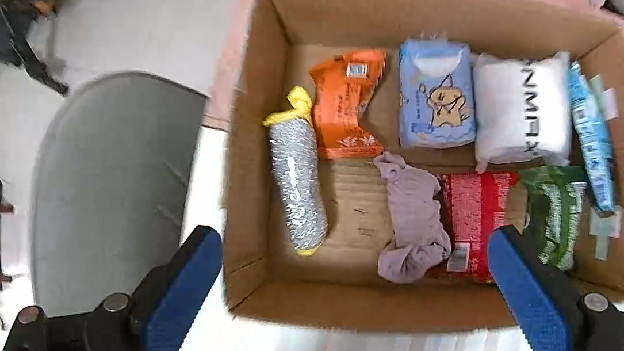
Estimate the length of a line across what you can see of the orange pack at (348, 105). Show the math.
Physical span ≈ 10.6 cm
Edges: (347, 51), (350, 157)
Span in pixels = √((350 - 347)² + (157 - 51)²) = 106 px
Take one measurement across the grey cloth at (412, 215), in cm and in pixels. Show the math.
Physical span ≈ 10.6 cm
Edges: (411, 166), (415, 281)
Span in pixels = √((415 - 411)² + (281 - 166)²) = 115 px
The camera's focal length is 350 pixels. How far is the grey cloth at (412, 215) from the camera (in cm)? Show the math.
Distance from the camera = focal length × physical span / span in pixels = 350 × 10.6 / 115 = 32.3 cm
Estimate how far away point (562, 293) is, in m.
0.075
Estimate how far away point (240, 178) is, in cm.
26.9
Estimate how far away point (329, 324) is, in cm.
22.5
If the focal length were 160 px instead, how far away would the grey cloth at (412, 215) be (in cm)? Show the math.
Distance from the camera = focal length × physical span / span in pixels = 160 × 10.6 / 115 = 14.7 cm
